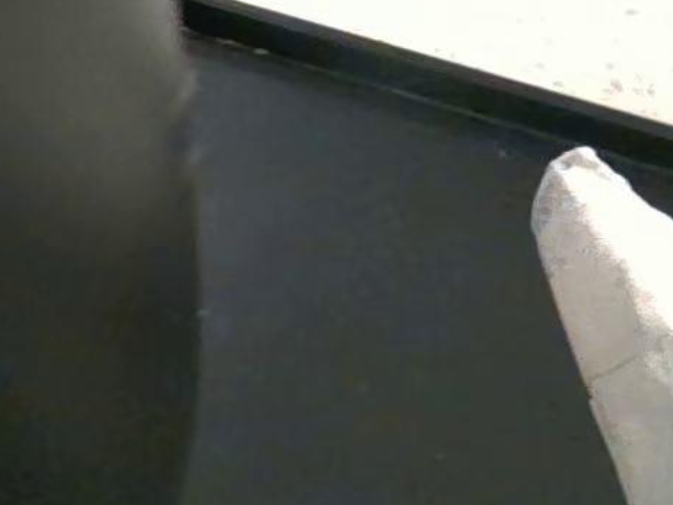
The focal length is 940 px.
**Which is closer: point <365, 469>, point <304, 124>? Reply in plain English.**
It's point <365, 469>.

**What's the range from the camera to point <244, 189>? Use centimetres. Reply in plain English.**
I'd estimate 24.6 centimetres.

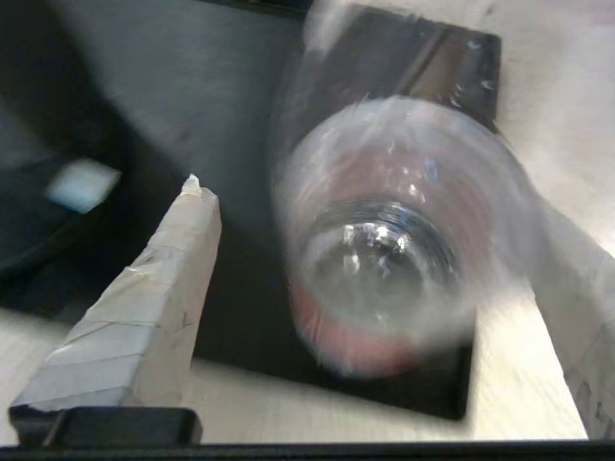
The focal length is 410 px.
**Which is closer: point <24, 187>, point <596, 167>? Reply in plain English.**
It's point <24, 187>.

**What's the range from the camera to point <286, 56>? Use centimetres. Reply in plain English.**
I'd estimate 25.2 centimetres.

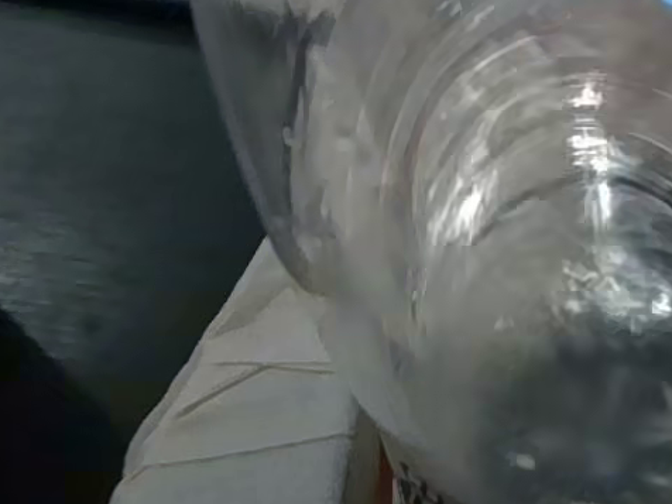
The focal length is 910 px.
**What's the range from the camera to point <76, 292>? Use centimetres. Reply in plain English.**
I'd estimate 27.9 centimetres.

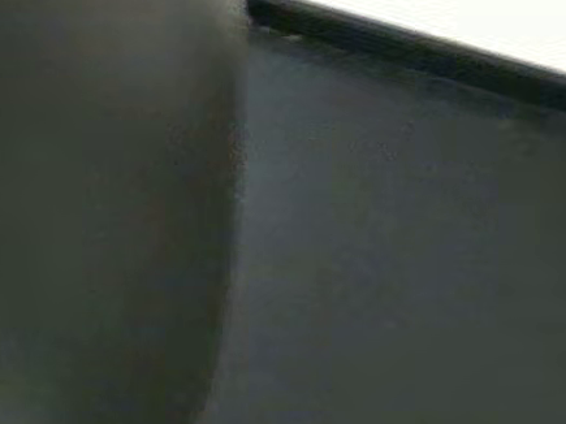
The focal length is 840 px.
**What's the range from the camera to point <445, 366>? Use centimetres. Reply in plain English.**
I'd estimate 21.5 centimetres.

